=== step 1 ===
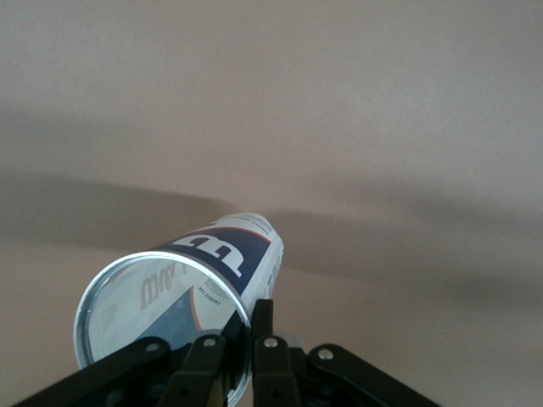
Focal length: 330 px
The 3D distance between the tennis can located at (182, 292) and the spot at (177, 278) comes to 0.9 centimeters.
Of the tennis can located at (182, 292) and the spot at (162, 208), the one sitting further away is the spot at (162, 208).
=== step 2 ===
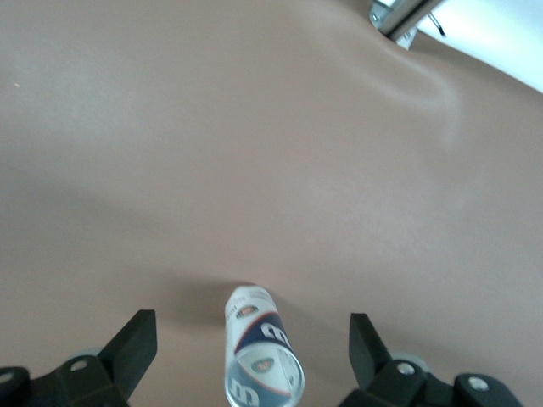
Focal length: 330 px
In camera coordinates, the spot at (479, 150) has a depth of 54.9 centimeters.
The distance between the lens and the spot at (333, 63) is 50.6 centimeters.
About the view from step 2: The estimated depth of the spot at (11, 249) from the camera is 46.1 centimeters.
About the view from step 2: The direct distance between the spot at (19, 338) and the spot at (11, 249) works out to 13.0 centimeters.
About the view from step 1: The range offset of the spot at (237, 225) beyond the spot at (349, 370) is 11.5 centimeters.
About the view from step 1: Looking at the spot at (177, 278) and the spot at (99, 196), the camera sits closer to the spot at (177, 278).
